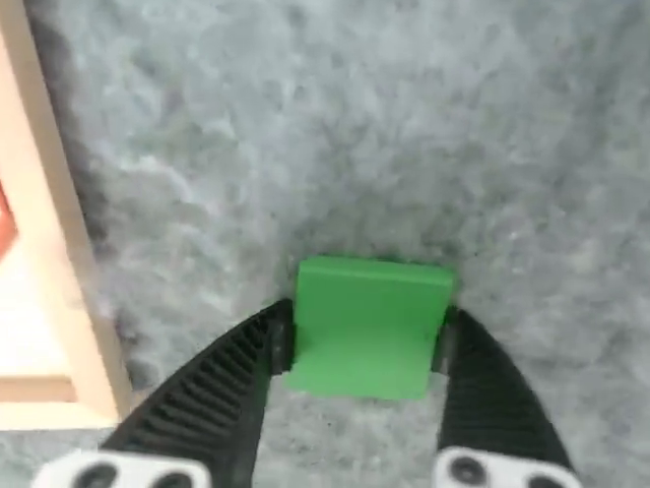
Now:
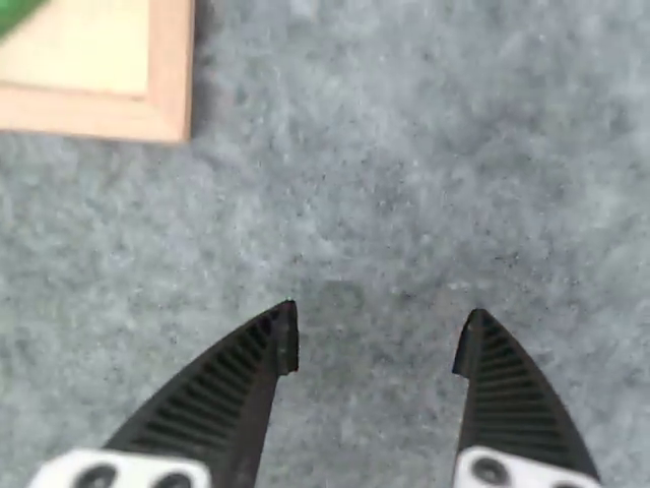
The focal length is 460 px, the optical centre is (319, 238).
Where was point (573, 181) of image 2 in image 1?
[552, 402]
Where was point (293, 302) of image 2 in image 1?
on the gripper
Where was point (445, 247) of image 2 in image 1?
[402, 458]
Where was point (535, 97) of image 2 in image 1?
[507, 331]
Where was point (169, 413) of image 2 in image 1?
on the gripper
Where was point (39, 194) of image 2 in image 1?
[30, 437]
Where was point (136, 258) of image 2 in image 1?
hidden
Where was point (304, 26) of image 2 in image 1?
[227, 292]
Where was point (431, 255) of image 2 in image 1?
[387, 464]
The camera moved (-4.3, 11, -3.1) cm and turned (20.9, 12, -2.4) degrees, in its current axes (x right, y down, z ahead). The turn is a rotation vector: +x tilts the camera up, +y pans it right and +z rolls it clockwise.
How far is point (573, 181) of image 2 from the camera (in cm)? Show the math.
Same point in image 1: (552, 402)
Lens distortion: small
With the camera's turn undone = (552, 402) rotated by (-20.9, -12, 2.4) degrees = (466, 614)
Disparity in y = 614 - 181 = 433 px
Pixels from centre = 614 - 238 = 376 px
Depth = (focal length · move down - pixels from centre · move ahead) / disparity = (460 · 11 - 376 · (-3.1)) / 433 = (5060 - (-1165.6)) / 433 = 6225.6 / 433 = 14.4 cm
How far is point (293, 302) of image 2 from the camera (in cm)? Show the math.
Same point in image 1: it moves with the camera, so can't triangulate
Depth by eye ≈ 12.6 cm
